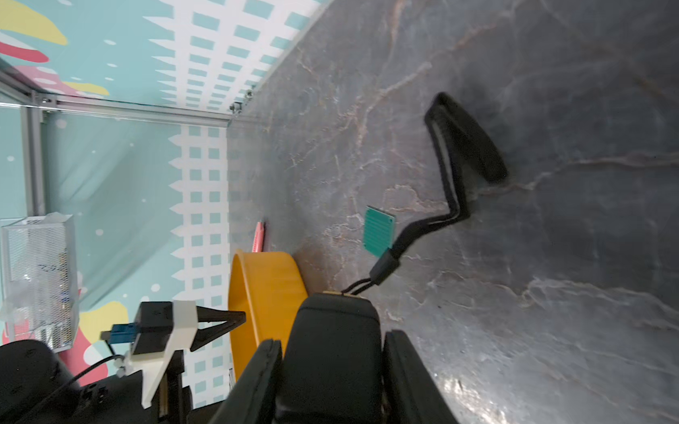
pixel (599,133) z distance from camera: 9 cm.
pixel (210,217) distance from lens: 80 cm.
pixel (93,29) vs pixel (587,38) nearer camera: Pixel (587,38).
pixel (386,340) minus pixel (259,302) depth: -17 cm.
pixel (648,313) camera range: 8 cm.
